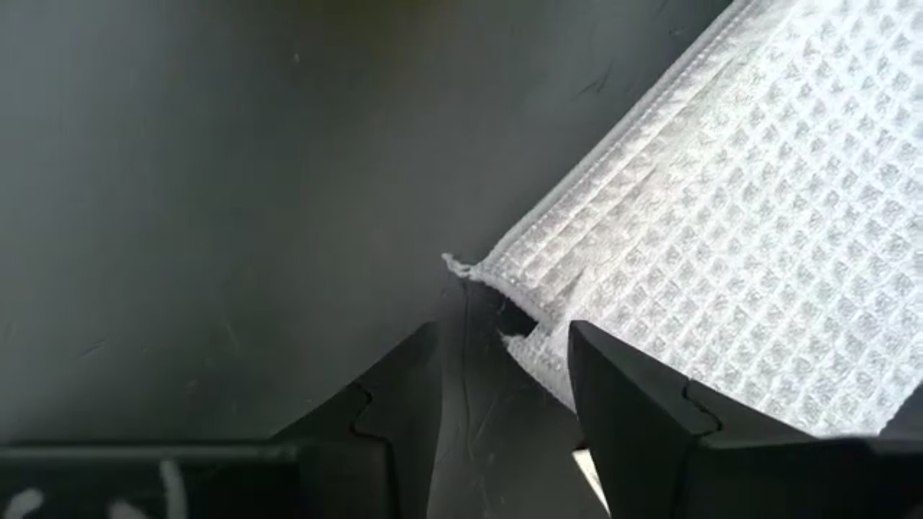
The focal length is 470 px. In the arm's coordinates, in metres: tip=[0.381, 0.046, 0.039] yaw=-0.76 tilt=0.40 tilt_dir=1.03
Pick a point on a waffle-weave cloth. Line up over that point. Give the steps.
Waffle-weave cloth: at (736, 216)
Spot straight below the gripper: (509, 328)
Error right in the picture: about 0.066 m
Error up in the picture: about 0.034 m
Picture right, in the arm's axes = (cos(yaw), sin(yaw)) = (cos(-0.76), sin(-0.76)) = (0.725, -0.689)
Picture up, in the arm's axes = (-sin(yaw), cos(yaw)) = (0.689, 0.725)
Move = error right * picture right + error up * picture up = 0.066 * (0.725, -0.689) + 0.034 * (0.689, 0.725) = (0.071, -0.021) m
Goal = tip + move = (0.381, 0.046) + (0.071, -0.021) = (0.452, 0.025) m
Length of the move = sqrt(0.071^2 + (-0.021)^2) = 0.074 m
Already lined up (within 0.02 m)? 0.074 >= 0.02, so no
